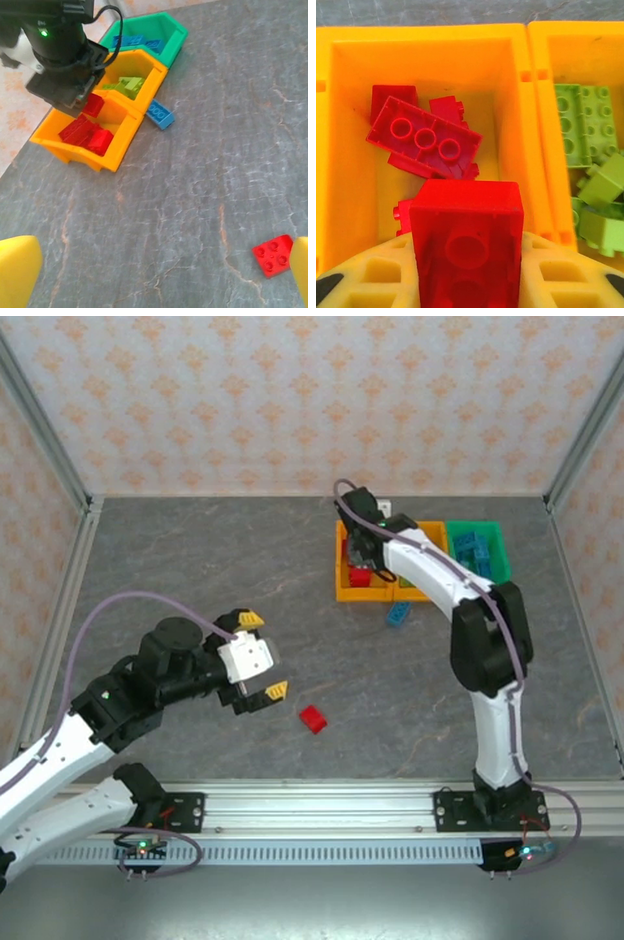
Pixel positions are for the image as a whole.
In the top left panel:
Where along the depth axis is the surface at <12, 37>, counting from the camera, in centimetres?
25.0 cm.

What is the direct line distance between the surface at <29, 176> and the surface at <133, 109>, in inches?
11.0 in.

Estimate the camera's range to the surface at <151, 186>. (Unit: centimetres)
40.7 cm.

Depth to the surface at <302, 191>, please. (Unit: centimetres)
31.0 cm.

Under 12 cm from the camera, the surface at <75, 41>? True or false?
False.

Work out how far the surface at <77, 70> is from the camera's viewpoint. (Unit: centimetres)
30.3 cm.

